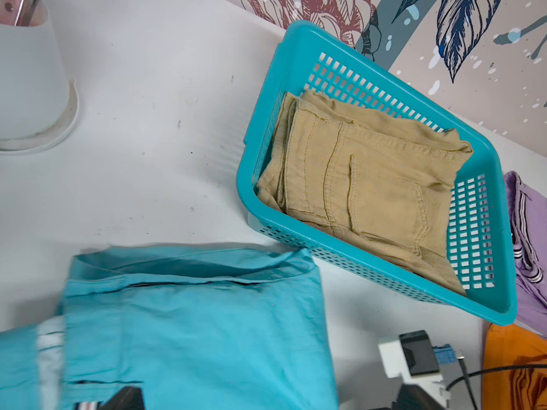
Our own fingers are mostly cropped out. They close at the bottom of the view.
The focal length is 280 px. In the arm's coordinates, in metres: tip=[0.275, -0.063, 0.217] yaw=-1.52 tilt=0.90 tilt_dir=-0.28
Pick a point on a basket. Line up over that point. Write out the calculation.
Basket: pixel (313, 63)
Where the gripper would land: (199, 369)
Error right in the image ≈ 0.110 m
Error up in the image ≈ 0.348 m
Image right, in the arm's axes = (cos(yaw), sin(yaw)) = (cos(-1.52), sin(-1.52)) = (0.051, -0.999)
Image up, in the arm's axes = (-sin(yaw), cos(yaw)) = (0.999, 0.051)
Move = error right * image right + error up * image up = 0.110 * (0.051, -0.999) + 0.348 * (0.999, 0.051) = (0.353, -0.092) m
Target = tip + move = (0.275, -0.063) + (0.353, -0.092) = (0.628, -0.155) m
Distance to move = sqrt(0.353^2 + (-0.092)^2) = 0.365 m
Lined up before moving (within 0.02 m)? 0.365 >= 0.02, so no
